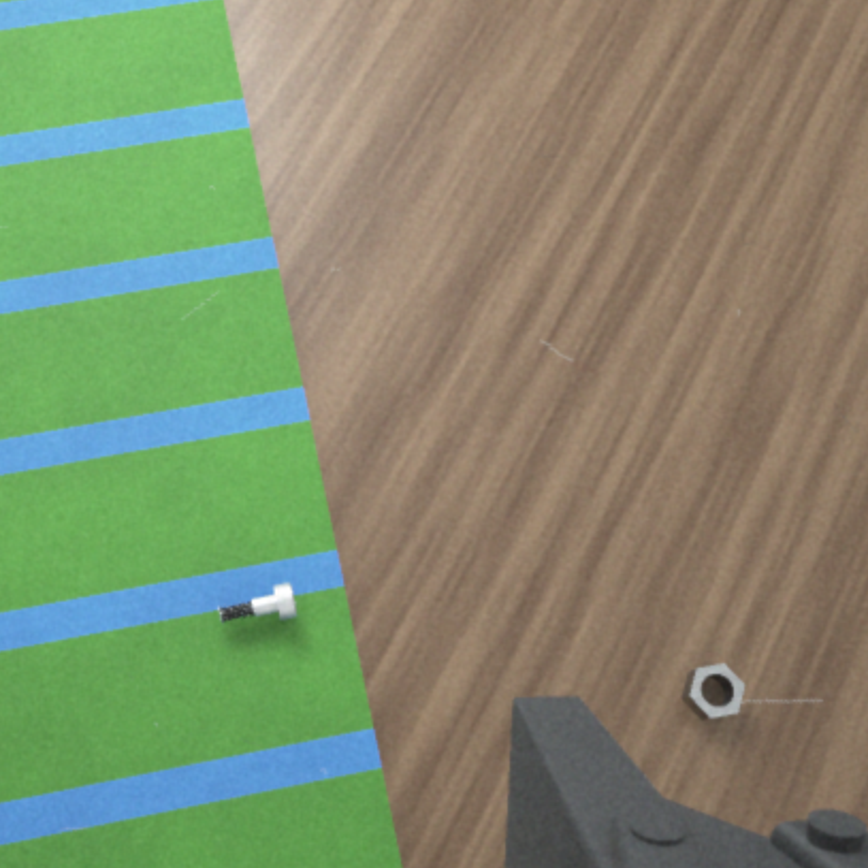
The lateral offset of the bolt from the gripper fingertips is 3 millimetres right.
In the end effector's own frame, reaching the spot at [828, 237] takes a move of 213 millimetres right, 59 millimetres up and 300 millimetres forward.
The spot at [43, 796] is at a depth of 344 millimetres.
The fingertips would draw level with the bolt after a forward move of 222 millimetres.
In the photo, the nut @ [728, 685] is found to the right of the gripper.
From the fingertips, the distance to the spot at [77, 88] comes to 358 millimetres.
In the pointing direction, the distance still to close between the jaws and the nut @ [728, 685] is 212 millimetres.
Measured against the claw, the spot at [43, 796] lies left.
